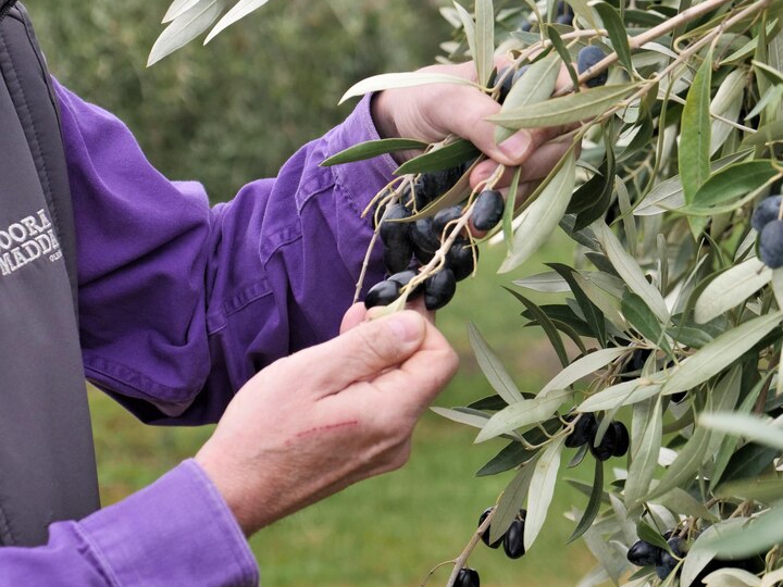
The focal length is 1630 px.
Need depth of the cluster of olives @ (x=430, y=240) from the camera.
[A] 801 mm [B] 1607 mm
A
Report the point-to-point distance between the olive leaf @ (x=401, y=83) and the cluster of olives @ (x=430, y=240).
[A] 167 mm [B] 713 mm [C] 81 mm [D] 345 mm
C
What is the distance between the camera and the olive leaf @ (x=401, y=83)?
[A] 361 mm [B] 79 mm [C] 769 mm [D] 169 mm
C
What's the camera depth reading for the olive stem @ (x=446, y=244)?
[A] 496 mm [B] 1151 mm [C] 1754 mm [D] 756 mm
D
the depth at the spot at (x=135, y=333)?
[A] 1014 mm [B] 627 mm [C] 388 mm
A
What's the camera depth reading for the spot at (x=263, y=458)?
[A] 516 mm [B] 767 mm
B
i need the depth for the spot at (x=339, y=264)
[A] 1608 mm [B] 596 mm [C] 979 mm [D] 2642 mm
C
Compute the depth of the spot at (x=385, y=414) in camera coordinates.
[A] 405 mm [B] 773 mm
B
